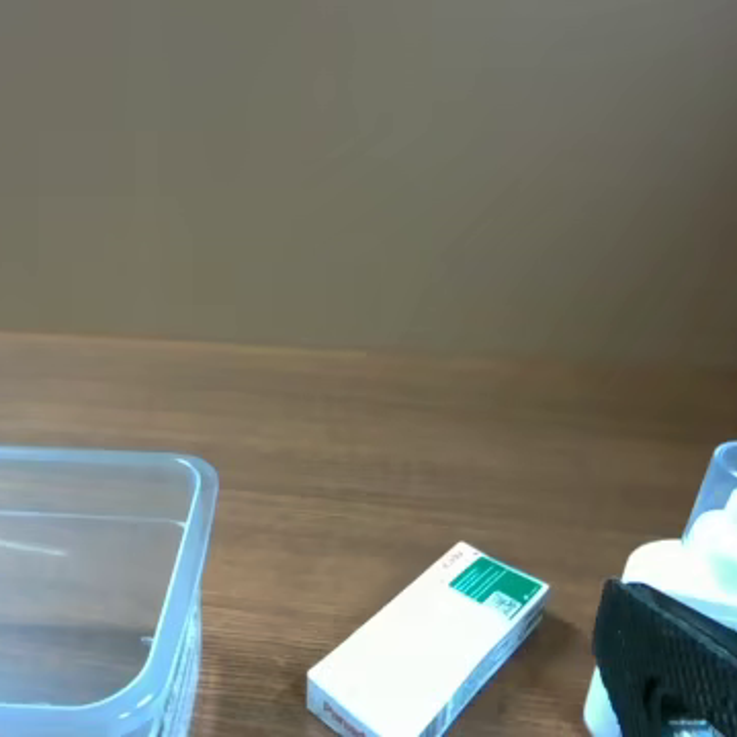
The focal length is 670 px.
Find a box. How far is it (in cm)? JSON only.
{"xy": [394, 684], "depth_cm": 27.2}
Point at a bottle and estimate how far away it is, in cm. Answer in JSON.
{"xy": [721, 570], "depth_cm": 22.3}
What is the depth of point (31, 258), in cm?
63.7
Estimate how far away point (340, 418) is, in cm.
52.2
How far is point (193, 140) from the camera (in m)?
0.570
